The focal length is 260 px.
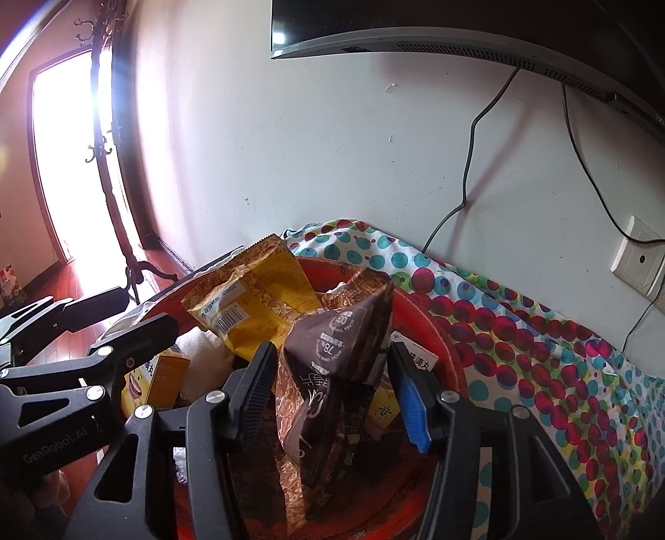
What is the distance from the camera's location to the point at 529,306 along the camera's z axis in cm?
27.7

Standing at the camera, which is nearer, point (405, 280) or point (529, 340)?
point (529, 340)

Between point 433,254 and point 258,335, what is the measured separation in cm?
28.8

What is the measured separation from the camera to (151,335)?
0.331 ft

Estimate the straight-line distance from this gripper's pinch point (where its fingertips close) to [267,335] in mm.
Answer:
77

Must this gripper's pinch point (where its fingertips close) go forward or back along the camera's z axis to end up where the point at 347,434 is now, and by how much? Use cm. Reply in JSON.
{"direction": "back", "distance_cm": 3.0}

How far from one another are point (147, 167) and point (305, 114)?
1348mm

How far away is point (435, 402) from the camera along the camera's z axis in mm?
71

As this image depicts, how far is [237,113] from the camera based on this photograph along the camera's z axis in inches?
18.82

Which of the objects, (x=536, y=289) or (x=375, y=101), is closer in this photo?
(x=536, y=289)

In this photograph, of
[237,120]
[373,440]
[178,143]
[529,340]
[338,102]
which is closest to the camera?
[373,440]

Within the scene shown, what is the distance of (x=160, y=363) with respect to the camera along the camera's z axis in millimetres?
145

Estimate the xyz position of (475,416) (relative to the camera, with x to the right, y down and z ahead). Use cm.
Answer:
(4.4, 4.1, 6.1)

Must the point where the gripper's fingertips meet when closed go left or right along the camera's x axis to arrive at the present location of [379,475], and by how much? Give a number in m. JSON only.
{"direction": "right", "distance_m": 0.035}

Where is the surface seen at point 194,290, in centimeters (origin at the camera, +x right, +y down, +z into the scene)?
(-12.4, 0.7, 20.8)

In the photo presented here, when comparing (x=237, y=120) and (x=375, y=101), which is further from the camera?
(x=237, y=120)

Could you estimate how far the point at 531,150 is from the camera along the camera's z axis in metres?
0.205

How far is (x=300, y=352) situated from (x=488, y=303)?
26.8 centimetres

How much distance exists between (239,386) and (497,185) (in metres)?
0.341

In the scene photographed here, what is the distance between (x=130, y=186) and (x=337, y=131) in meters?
1.794

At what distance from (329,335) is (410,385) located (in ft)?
0.122

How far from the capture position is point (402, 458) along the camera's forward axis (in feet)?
0.534

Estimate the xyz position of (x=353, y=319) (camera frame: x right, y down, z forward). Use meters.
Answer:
(0.008, 0.014, 0.098)

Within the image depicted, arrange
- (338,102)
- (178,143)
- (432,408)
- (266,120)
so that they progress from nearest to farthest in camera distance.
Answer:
(432,408), (338,102), (266,120), (178,143)

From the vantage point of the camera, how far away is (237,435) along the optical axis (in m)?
0.062

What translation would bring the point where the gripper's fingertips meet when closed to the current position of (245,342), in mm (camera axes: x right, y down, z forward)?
(-67, 9, 55)

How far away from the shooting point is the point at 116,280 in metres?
1.232
